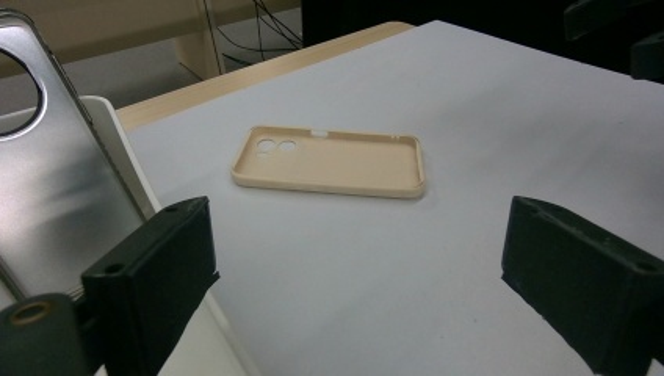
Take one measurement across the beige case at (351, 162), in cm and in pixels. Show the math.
True size: about 17.0 cm
Edge pixels: (238, 155), (422, 168)
Apparent size = sqrt((422 - 238)^2 + (168 - 155)^2) = 184 px
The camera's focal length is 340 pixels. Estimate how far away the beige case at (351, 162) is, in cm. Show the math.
Depth = focal length * true size / apparent size = 340 * 17.0 / 184 = 31.4 cm
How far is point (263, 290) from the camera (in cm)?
22.1
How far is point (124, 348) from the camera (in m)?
0.063
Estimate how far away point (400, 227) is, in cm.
26.2
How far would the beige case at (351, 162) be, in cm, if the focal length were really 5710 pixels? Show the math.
Depth = focal length * true size / apparent size = 5710 * 17.0 / 184 = 527.6 cm
